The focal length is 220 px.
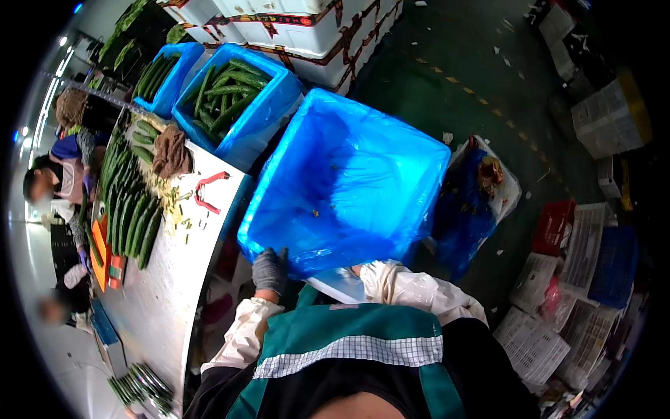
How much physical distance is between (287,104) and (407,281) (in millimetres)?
622

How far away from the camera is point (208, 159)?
1.633 ft

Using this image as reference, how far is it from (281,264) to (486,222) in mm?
893

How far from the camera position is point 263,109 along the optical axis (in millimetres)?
575

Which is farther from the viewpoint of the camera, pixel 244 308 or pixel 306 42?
pixel 306 42

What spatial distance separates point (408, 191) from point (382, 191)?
0.079 metres

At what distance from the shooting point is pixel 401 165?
0.615 m

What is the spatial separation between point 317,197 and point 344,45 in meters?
0.697

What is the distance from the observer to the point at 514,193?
78.2cm

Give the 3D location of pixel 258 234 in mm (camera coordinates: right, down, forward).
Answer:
(-191, 59, 511)

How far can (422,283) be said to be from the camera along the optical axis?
0.327m

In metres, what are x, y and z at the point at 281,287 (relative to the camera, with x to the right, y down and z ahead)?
(-0.111, 0.158, 0.418)

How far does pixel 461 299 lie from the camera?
269mm

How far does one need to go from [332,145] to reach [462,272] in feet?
2.689

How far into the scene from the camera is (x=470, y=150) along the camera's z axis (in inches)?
33.74

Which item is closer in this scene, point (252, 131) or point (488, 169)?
point (252, 131)

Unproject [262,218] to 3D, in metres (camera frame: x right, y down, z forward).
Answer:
(-0.187, 0.018, 0.530)

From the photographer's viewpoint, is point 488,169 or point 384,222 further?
point 488,169

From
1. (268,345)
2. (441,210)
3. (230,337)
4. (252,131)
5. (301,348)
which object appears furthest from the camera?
(441,210)

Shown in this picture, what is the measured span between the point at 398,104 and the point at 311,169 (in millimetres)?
844

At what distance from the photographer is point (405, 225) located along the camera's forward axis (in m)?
0.451

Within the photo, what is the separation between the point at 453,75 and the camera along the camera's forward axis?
3.568 feet

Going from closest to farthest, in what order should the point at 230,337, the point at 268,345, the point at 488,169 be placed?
the point at 268,345, the point at 230,337, the point at 488,169
